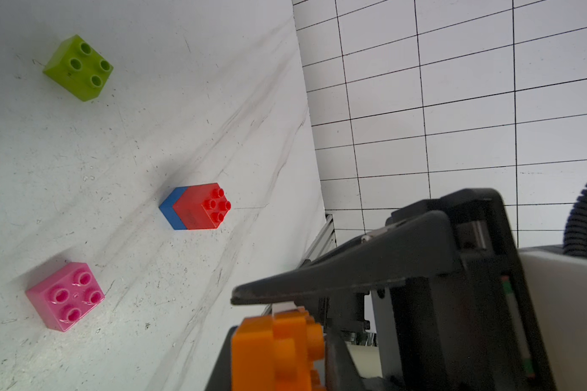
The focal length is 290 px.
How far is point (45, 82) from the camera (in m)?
0.212
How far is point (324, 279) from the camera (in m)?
0.105
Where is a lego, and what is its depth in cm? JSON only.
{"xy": [69, 294], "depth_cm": 19.7}
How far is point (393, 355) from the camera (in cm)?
14.0
